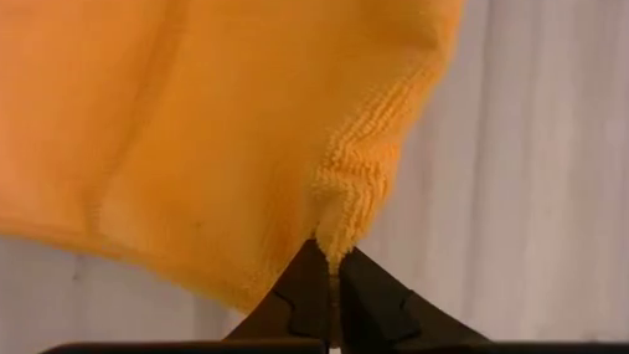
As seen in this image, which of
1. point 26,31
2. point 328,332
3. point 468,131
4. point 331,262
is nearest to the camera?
point 328,332

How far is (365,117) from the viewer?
11.0cm

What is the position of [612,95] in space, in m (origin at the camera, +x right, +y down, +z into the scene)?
(0.165, -0.045, 0.230)

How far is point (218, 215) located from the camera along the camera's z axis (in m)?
0.146

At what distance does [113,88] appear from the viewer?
0.476ft

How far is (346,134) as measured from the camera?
10.8 centimetres

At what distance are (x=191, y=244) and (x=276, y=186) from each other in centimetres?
3.9

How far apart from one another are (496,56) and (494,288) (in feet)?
0.388

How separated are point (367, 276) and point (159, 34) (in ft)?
0.393

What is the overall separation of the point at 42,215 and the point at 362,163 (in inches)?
4.58

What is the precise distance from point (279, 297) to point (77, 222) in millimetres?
107

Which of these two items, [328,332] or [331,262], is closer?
[328,332]

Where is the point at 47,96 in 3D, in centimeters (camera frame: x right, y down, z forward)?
(-9.4, -2.9, 13.8)

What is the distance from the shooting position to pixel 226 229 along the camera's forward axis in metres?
0.145

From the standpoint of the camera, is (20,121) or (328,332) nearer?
(328,332)

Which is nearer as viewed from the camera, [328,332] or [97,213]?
[328,332]

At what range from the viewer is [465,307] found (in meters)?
0.206

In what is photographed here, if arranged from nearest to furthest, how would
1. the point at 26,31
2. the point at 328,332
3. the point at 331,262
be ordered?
the point at 328,332 < the point at 331,262 < the point at 26,31

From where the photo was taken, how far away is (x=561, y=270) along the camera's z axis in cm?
22.4

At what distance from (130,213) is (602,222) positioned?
0.246 metres

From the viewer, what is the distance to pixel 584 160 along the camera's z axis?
0.741 ft

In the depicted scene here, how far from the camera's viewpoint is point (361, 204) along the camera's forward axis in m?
0.101

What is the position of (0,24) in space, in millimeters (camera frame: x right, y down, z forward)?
(-107, -52, 133)
